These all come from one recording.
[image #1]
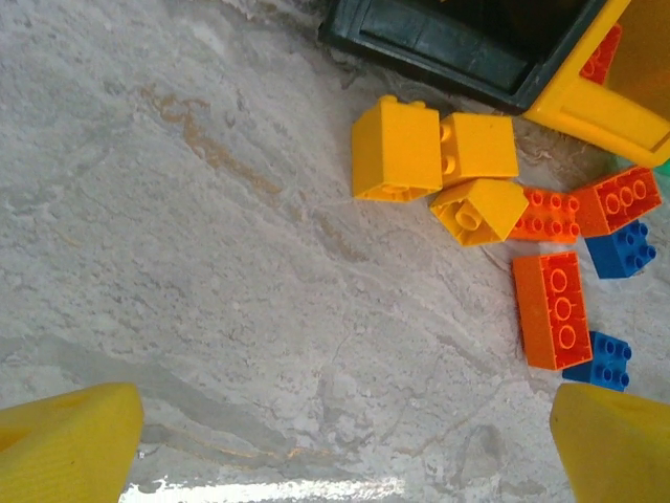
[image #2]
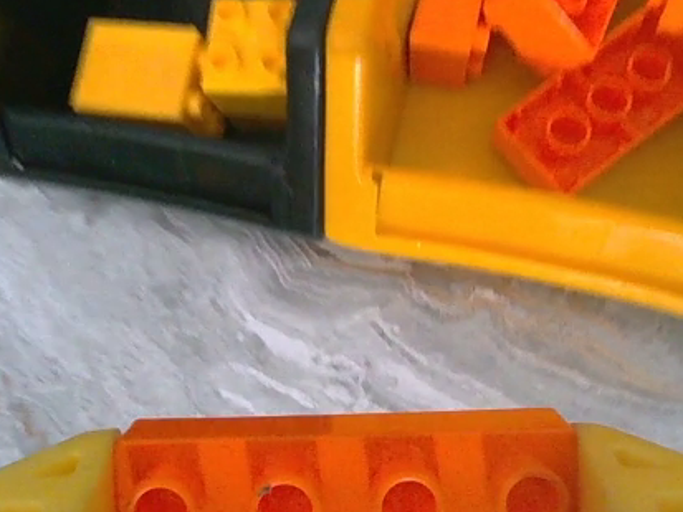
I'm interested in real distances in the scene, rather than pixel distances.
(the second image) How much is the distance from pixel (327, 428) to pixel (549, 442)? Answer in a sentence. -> Between pixel (327, 428) and pixel (549, 442), the distance is 2.8 cm.
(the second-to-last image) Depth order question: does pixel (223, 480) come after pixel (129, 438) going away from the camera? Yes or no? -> Yes.
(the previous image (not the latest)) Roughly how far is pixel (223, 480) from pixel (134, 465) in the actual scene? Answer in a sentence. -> The segment joining pixel (223, 480) and pixel (134, 465) has a length of 3.6 cm.
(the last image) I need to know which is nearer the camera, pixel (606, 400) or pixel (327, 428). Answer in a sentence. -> Between pixel (606, 400) and pixel (327, 428), the lens is nearest to pixel (327, 428).
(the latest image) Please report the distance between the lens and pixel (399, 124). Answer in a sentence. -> The distance from the camera to pixel (399, 124) is 22.0 cm.
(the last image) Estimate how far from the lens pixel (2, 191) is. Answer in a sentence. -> The picture puts pixel (2, 191) at a depth of 24.6 cm.
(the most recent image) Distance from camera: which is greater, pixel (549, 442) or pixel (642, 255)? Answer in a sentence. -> Between pixel (549, 442) and pixel (642, 255), the object deeper in the scene is pixel (642, 255).
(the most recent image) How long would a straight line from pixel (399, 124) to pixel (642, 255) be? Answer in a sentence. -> The vector from pixel (399, 124) to pixel (642, 255) has a length of 9.0 cm.
